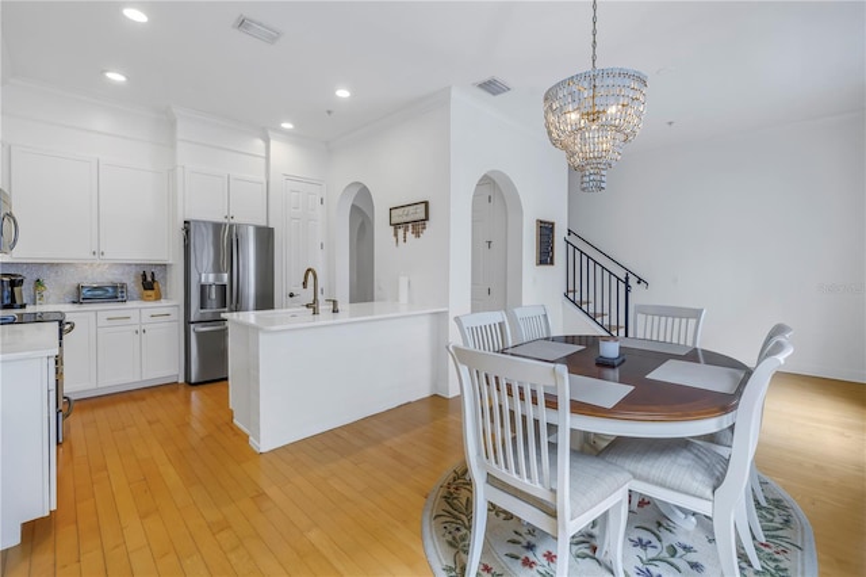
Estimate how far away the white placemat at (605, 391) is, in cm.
172.4
